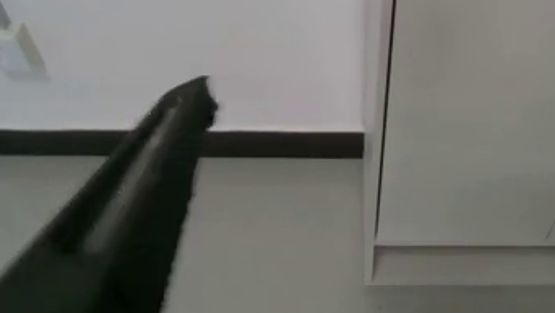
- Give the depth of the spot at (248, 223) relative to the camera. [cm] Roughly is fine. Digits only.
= 96
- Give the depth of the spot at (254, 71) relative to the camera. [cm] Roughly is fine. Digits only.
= 88
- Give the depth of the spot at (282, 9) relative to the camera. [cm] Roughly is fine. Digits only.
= 78
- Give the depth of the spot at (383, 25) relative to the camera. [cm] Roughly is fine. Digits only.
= 45
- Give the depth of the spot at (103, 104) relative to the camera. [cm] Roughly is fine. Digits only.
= 96
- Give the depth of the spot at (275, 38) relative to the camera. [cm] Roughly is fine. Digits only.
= 82
